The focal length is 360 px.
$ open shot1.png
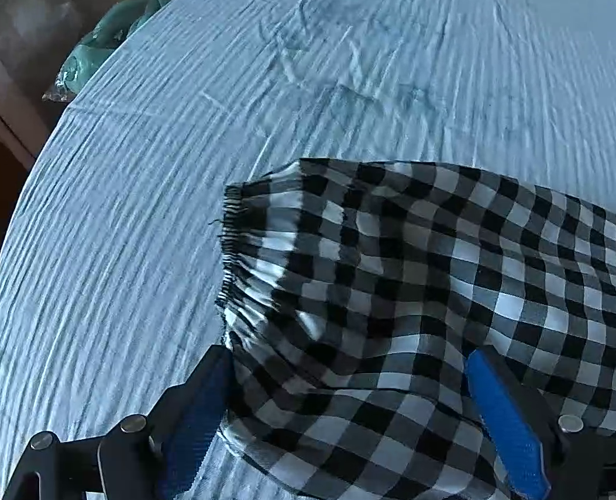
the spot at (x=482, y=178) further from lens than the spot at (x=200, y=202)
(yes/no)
no
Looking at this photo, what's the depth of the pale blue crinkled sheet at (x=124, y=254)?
Its depth is about 8.0 inches.
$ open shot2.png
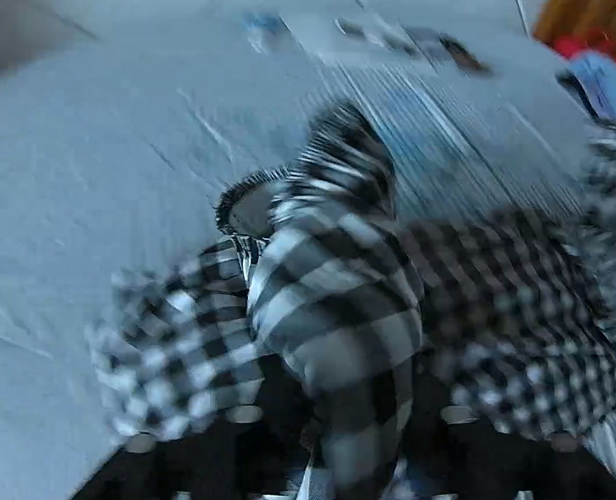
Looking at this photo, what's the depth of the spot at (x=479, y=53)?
Looks like 23.2 inches.
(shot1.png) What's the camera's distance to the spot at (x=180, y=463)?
That's 2.8 inches.
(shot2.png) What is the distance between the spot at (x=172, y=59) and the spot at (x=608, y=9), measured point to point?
Somewhere around 48.1 inches.
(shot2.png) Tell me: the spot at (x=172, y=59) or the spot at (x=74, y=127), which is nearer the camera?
The spot at (x=74, y=127) is closest.
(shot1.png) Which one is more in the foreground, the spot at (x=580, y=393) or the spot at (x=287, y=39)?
The spot at (x=580, y=393) is in front.
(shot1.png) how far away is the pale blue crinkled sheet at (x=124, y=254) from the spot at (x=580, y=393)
About 10.6 inches apart.
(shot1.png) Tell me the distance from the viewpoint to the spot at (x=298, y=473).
It's 4.1 inches away.
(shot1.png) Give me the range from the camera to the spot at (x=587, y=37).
The spot at (x=587, y=37) sits about 11.1 inches away.
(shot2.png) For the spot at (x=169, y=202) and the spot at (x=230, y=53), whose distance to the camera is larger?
The spot at (x=230, y=53).
